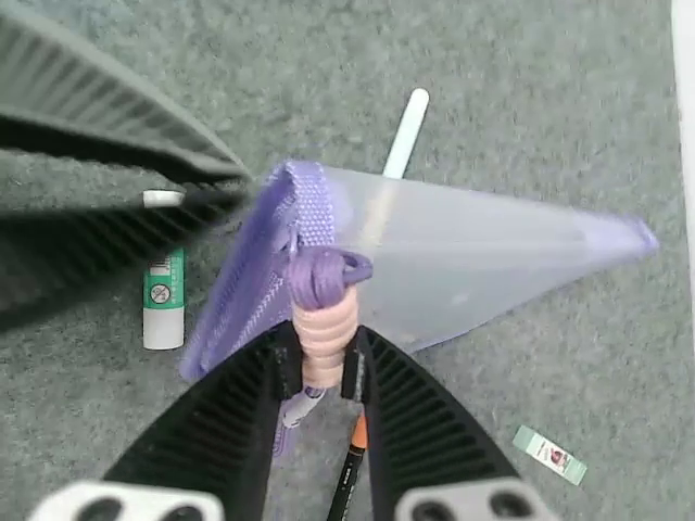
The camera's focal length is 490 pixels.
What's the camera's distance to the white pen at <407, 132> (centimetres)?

29.4 centimetres

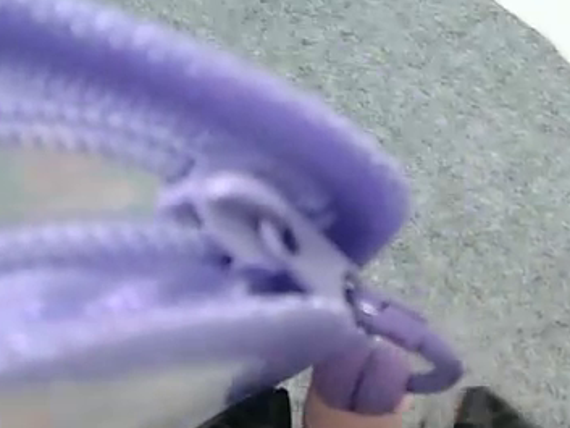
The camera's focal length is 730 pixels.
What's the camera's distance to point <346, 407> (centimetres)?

11.7 centimetres

